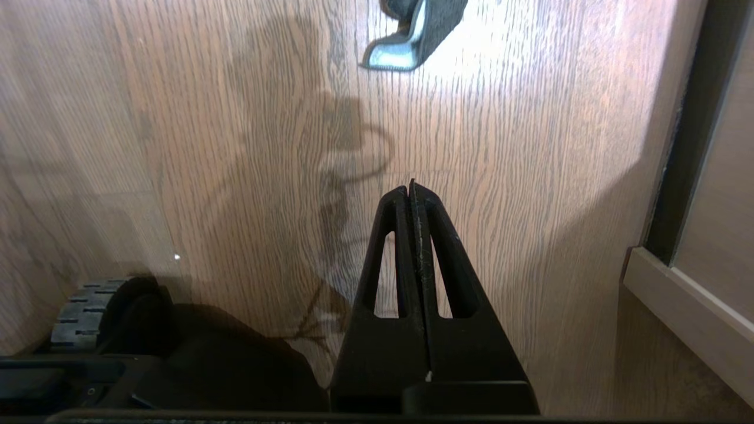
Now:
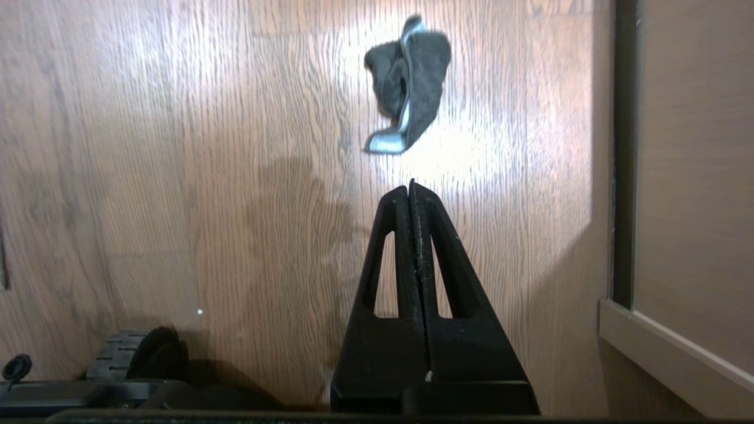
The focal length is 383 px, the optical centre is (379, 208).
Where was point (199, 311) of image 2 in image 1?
[176, 256]
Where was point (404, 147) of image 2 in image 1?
[415, 62]
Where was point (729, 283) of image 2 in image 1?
out of view
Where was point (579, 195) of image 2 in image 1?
[632, 127]
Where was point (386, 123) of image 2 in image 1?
[392, 28]
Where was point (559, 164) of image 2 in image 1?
[614, 85]
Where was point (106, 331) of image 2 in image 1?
[76, 277]
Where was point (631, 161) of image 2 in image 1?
[716, 87]
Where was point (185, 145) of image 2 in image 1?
[124, 57]
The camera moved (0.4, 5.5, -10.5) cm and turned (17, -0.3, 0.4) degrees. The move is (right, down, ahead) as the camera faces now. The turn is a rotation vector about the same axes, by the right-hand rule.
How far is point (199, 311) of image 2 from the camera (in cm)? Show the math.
In image 1: (176, 256)
Lens distortion: small
Without the rotation = (176, 256) rotated by (-17, 0.3, -0.4) degrees = (162, 381)
Shift in y = 381 − 311 = 70 px
Pixels from centre = 381 − 208 = 173 px
Depth = (focal length × move down − pixels from centre × move ahead) ÷ shift = (383 × 5.5 − 173 × (-10.5)) ÷ 70 = (2106.5 − (-1816.5)) ÷ 70 = 3923 ÷ 70 = 56.0 cm
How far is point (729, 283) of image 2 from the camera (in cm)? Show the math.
In image 1: out of view, so can't triangulate
Depth ≈ 37.0 cm
